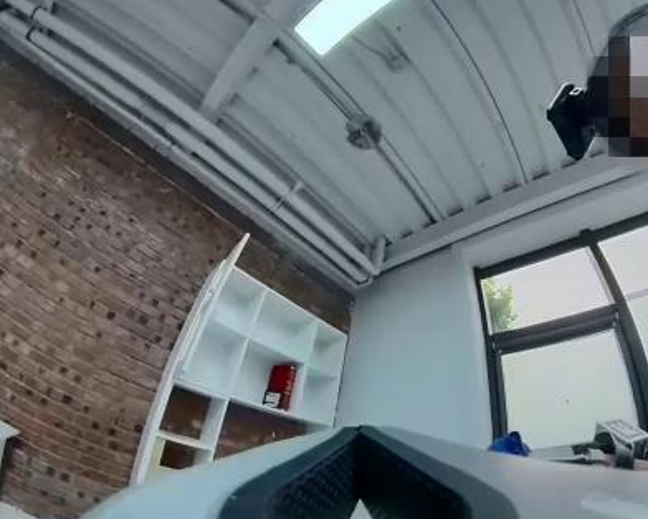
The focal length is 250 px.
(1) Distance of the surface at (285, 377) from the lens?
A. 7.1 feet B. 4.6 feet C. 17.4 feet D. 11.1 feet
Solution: B.
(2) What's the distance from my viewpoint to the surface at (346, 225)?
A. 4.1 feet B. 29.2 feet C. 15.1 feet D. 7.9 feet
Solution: D.
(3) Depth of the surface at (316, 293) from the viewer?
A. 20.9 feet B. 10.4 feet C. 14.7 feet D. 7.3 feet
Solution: D.
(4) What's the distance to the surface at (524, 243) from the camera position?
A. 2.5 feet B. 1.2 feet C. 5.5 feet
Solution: C.
